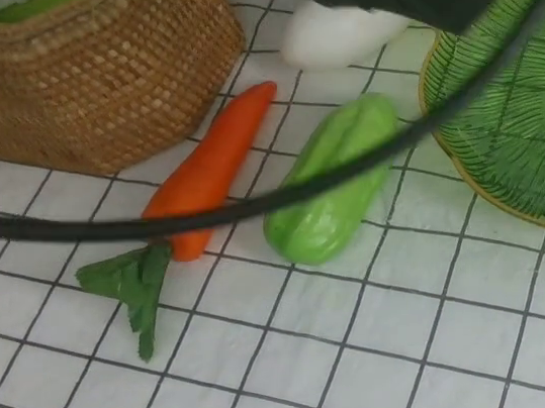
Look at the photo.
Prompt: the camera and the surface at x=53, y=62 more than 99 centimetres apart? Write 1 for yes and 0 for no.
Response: 0

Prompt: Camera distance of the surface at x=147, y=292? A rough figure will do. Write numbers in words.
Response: fifty-four centimetres

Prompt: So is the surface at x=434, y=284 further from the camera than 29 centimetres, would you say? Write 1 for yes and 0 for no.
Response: 1

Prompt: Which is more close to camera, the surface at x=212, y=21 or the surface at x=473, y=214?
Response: the surface at x=473, y=214

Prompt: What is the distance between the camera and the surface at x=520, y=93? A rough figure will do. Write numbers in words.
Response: fifty-seven centimetres

